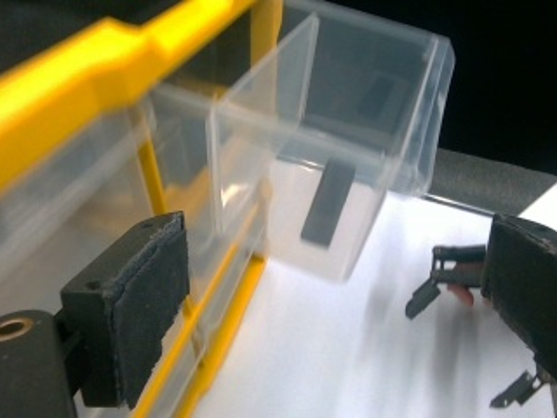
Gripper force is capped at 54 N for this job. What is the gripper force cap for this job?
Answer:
The gripper force is capped at 54 N.
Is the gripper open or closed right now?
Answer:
Open
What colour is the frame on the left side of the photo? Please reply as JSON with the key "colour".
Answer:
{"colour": "yellow"}
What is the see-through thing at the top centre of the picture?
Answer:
A clear plastic bin or drawer
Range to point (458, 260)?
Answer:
about 35cm
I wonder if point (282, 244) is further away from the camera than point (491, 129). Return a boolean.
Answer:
false
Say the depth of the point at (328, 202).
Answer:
about 16cm
